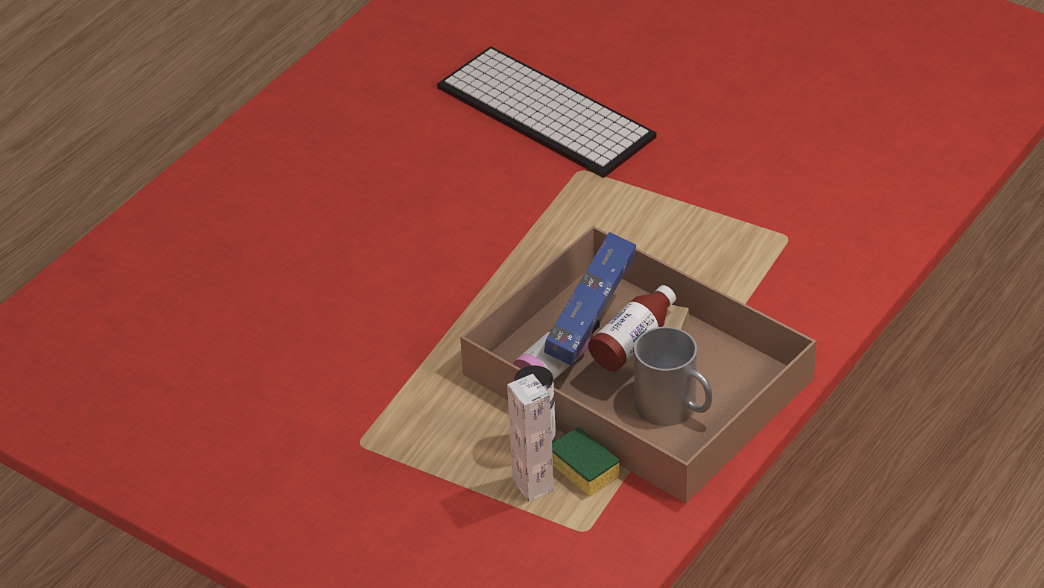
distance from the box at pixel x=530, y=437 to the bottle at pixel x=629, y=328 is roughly 0.26 m
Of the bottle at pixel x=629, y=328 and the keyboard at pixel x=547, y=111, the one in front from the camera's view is the bottle.
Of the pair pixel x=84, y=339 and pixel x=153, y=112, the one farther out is pixel x=153, y=112.
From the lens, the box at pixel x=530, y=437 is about 3.12 m away.
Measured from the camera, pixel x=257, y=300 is 3.51 m away.
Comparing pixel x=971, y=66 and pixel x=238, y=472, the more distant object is pixel x=971, y=66.
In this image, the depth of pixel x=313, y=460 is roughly 3.27 m.
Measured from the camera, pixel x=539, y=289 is 3.44 m away.
